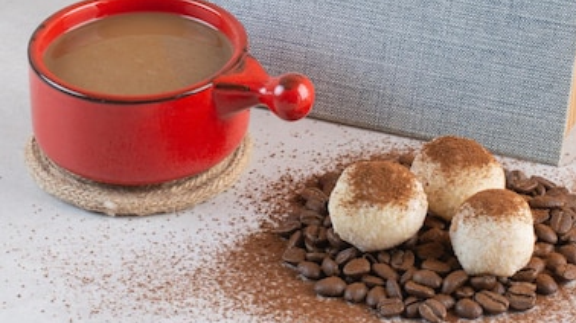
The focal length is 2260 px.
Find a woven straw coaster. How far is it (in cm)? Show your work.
Position in the image: (136, 194)
Edges: (40, 186), (236, 180)
Apparent size = sqrt((236 - 40)^2 + (186 - 180)^2) = 196 px
Physical size: about 8.4 cm
Distance = focal length * physical size / apparent size = 2260 * 8.4 / 196 = 96.9 cm
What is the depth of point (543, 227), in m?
0.941
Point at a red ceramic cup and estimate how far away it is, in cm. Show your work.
Position in the image: (154, 116)
Edges: (32, 110), (313, 92)
Apparent size = sqrt((313 - 32)^2 + (110 - 92)^2) = 282 px
Physical size: about 11.9 cm
Distance = focal length * physical size / apparent size = 2260 * 11.9 / 282 = 95.4 cm
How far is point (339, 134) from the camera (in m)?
1.035
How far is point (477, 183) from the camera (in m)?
0.939
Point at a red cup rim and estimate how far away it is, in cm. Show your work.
Position in the image: (121, 8)
Edges: (28, 46), (244, 28)
Apparent size = sqrt((244 - 28)^2 + (46 - 28)^2) = 217 px
Physical size: about 9.6 cm
Distance = focal length * physical size / apparent size = 2260 * 9.6 / 217 = 100.0 cm
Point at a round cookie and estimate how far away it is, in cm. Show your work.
Position in the image: (377, 204)
Edges: (329, 214), (425, 197)
Apparent size = sqrt((425 - 329)^2 + (214 - 197)^2) = 97 px
Physical size: about 4.0 cm
Distance = focal length * physical size / apparent size = 2260 * 4.0 / 97 = 93.2 cm
